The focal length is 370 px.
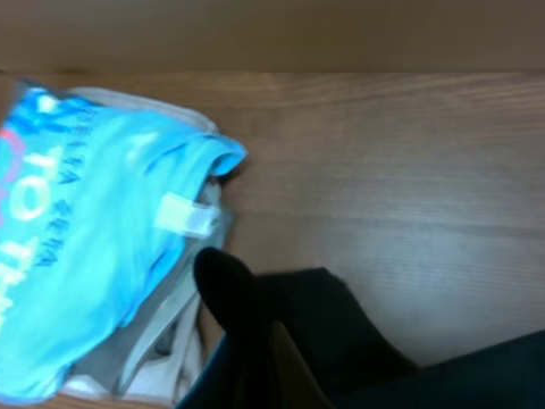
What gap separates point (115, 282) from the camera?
315mm

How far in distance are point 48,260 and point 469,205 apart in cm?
40.5

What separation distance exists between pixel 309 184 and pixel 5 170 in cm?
30.5

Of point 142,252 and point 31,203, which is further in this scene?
point 31,203

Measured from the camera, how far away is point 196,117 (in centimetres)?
39.8

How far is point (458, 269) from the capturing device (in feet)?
1.181

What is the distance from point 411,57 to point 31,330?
1.449ft

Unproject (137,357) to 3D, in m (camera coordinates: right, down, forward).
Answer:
(-0.119, 0.135, 0.320)

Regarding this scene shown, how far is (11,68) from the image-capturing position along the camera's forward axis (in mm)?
476

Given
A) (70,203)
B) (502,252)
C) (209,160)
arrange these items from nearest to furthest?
1. (209,160)
2. (70,203)
3. (502,252)

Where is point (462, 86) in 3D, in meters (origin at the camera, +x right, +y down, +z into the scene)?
(0.200, -0.124, 0.393)

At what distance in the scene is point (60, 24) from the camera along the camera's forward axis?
1.180ft

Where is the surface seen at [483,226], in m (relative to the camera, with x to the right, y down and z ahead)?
(0.204, 0.022, 0.364)

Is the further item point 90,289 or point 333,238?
point 333,238

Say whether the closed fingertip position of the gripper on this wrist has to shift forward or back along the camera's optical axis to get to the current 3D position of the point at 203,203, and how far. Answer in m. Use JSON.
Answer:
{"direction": "forward", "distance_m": 0.223}

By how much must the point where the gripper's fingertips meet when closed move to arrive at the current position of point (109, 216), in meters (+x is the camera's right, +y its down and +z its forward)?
(-0.140, -0.023, 0.227)

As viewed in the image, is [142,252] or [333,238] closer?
[142,252]

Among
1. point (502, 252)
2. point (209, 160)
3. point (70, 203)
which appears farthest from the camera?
point (502, 252)

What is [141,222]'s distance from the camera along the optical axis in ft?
1.028

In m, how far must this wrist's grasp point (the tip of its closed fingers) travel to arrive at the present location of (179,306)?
0.246

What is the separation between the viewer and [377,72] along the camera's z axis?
410mm

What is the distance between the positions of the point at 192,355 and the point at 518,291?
1.031ft

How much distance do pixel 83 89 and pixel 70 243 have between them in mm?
205

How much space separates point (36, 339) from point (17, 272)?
65 mm

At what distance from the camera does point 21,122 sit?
1.174 ft

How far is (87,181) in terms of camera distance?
33.1 cm

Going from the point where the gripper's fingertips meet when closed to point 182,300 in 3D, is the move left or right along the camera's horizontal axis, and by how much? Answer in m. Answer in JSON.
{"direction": "left", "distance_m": 0.075}
